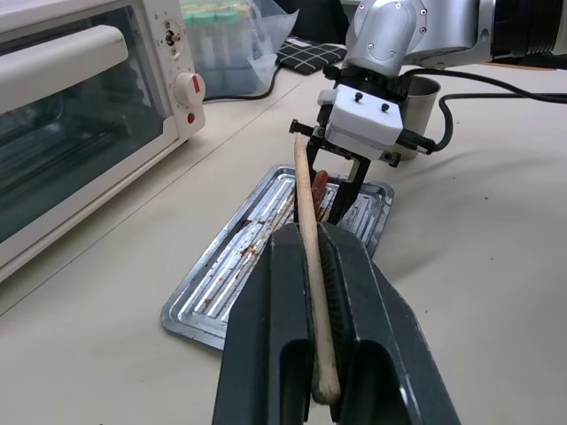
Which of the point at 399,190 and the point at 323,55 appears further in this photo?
the point at 323,55

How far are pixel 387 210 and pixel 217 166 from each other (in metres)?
0.214

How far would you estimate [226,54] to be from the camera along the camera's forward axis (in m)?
0.564

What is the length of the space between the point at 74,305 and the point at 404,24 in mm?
346

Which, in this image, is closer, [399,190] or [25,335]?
[25,335]

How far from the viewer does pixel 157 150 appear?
1.322 ft

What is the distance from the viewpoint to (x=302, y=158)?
15.1 cm

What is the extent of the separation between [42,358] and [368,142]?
0.932ft

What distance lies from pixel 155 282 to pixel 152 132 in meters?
0.185

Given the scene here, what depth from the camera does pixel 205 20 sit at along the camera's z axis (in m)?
0.536

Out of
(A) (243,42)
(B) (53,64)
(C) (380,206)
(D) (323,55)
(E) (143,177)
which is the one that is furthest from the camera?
(D) (323,55)

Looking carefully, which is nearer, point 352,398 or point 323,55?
point 352,398

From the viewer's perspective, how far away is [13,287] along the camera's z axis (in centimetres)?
30.8

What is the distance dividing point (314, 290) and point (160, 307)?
0.236 metres

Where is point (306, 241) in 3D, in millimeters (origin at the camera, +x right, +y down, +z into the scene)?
(6, 7, 90)

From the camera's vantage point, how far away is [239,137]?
1.605 ft

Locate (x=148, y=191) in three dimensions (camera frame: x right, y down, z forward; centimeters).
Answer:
(-15.3, -2.7, 40.3)

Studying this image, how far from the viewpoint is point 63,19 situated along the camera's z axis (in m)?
0.274

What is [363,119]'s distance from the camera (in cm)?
22.8

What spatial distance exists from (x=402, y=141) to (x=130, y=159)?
27.8 centimetres

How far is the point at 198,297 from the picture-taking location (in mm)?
279

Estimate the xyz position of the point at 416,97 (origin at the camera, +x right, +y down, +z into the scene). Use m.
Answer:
(0.142, -0.122, 0.361)

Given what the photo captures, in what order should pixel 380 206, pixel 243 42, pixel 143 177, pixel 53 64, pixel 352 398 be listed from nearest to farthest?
pixel 352 398, pixel 53 64, pixel 380 206, pixel 143 177, pixel 243 42
